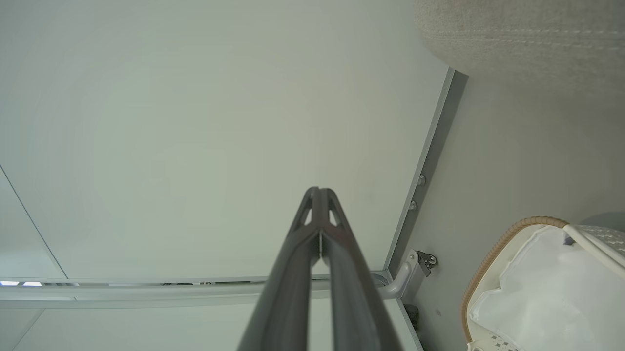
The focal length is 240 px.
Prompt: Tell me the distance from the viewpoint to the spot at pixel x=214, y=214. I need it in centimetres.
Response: 74.0 cm.

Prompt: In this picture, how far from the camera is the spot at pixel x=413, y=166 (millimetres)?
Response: 737 mm.

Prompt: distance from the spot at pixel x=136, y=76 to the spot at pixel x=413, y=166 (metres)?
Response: 0.775 m.

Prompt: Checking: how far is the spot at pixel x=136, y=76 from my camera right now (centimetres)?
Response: 53.9 cm.

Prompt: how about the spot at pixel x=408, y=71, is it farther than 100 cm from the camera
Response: No.

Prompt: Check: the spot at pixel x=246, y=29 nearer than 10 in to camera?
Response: No.

